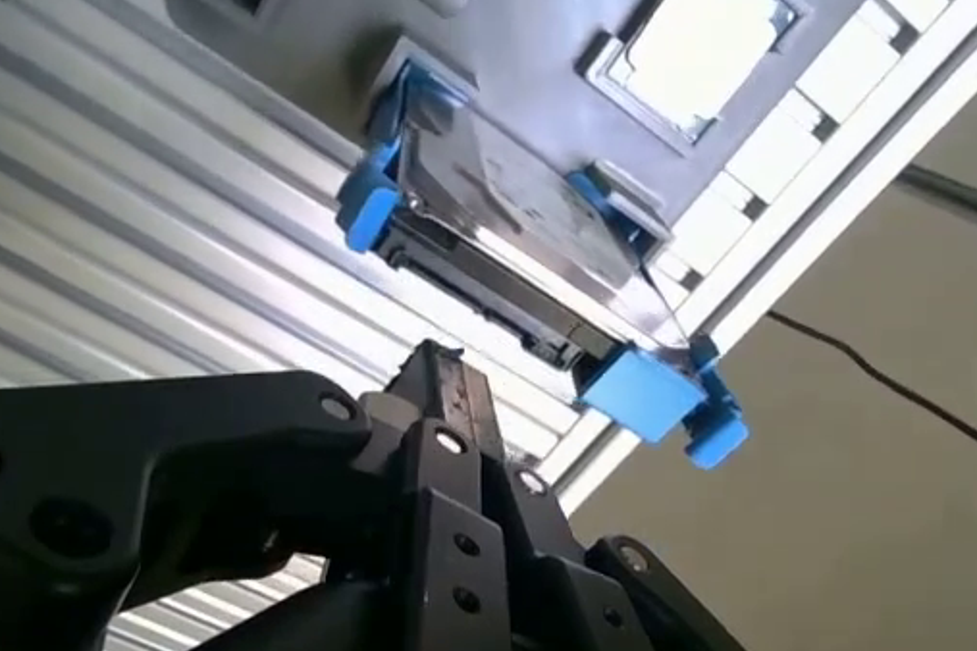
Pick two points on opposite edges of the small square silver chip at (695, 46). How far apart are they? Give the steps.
Actual size ≈ 4.2 cm
Opposite edges: (651, 12), (741, 82)
Apparent size = √((741 - 651)² + (82 - 12)²) = 114 px
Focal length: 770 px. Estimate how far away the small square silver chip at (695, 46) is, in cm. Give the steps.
Distance from the camera = focal length · actual size / apparent size = 770 · 4.2 / 114 = 28.4 cm
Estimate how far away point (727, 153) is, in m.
0.306
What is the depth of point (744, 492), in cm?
145.1
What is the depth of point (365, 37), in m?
0.289
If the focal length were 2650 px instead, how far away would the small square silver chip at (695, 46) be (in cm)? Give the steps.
Distance from the camera = focal length · actual size / apparent size = 2650 · 4.2 / 114 = 97.6 cm
